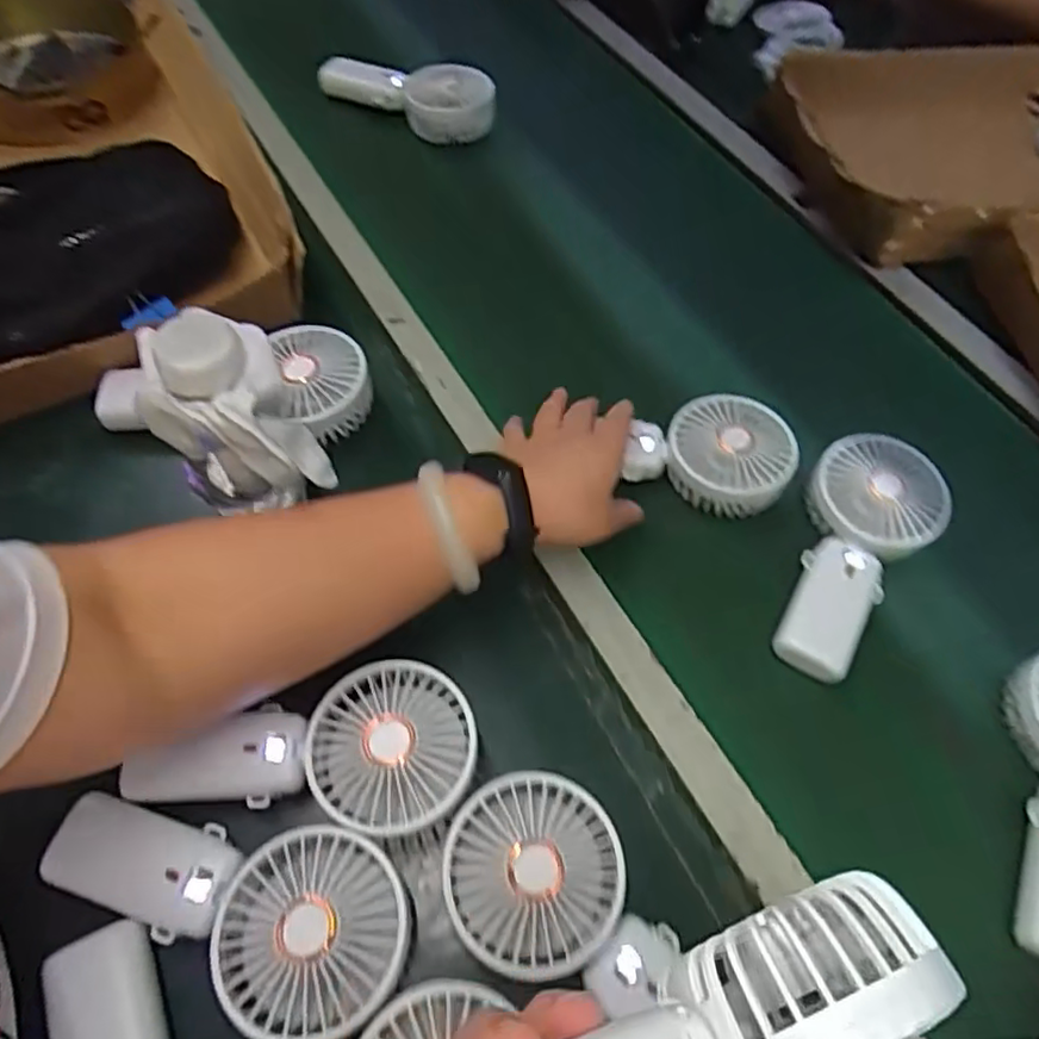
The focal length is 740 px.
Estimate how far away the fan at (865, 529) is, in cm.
50.3
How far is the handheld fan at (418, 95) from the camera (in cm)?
74.3
